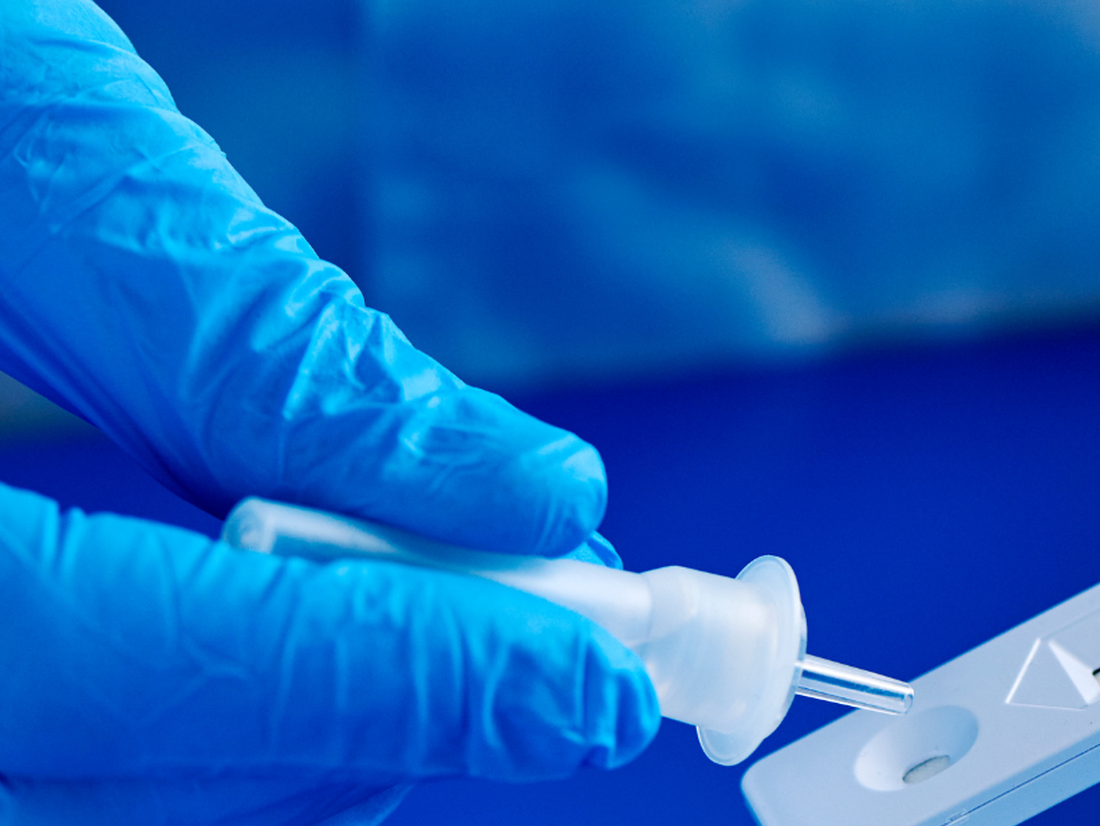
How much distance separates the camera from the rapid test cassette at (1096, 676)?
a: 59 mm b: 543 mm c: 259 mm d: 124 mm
c

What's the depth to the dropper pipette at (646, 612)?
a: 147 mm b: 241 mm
b

